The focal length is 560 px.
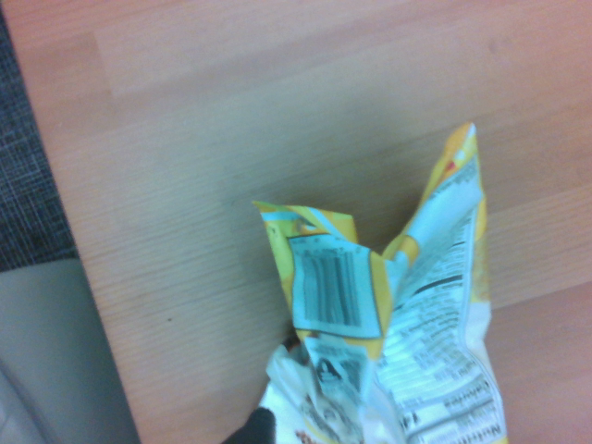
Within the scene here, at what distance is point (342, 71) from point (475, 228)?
0.284ft

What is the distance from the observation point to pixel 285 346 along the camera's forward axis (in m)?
0.230

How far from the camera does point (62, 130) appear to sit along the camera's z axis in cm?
24.2

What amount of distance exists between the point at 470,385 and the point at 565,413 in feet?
0.182

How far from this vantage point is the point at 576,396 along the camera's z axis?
0.249 m

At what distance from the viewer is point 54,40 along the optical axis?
9.43 inches

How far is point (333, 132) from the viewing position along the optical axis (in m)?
0.243

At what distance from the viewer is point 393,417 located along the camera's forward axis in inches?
8.35

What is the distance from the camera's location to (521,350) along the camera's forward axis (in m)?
0.248

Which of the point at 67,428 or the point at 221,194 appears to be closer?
the point at 221,194

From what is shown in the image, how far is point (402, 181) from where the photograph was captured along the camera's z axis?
244 millimetres

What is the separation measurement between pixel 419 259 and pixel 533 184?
3.34 inches

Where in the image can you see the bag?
(389,333)

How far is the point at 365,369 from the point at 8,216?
661 millimetres

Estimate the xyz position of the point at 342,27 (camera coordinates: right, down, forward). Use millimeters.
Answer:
(19, -81, 242)

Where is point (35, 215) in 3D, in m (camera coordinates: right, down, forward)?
(-0.329, -0.002, 0.711)

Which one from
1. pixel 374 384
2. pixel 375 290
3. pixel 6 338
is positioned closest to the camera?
pixel 375 290

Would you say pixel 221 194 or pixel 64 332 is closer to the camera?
pixel 221 194
